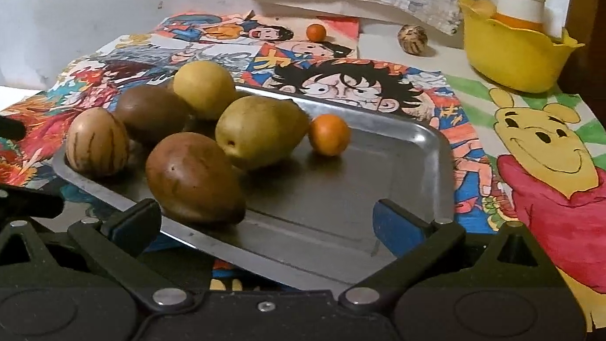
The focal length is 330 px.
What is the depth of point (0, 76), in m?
0.995
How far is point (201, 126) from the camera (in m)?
0.302
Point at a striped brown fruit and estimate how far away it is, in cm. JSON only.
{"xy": [98, 139], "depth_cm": 21.4}
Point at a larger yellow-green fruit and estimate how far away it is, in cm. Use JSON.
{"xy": [205, 86], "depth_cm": 28.7}
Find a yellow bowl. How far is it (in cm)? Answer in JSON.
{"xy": [520, 58], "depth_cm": 33.5}
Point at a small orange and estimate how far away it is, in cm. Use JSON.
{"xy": [330, 134], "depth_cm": 25.1}
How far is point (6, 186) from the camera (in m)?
0.141
